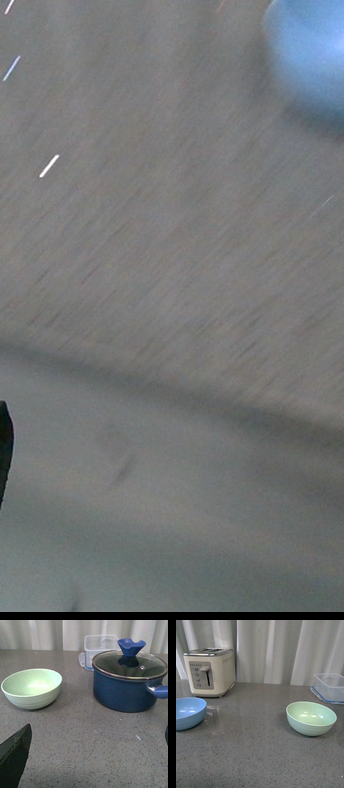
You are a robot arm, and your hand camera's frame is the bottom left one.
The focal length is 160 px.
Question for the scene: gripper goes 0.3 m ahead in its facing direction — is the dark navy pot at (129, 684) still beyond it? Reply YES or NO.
NO.

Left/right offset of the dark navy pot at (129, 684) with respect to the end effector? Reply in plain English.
The side offset from the fingertips to the dark navy pot at (129, 684) works out to 8.3 cm right.

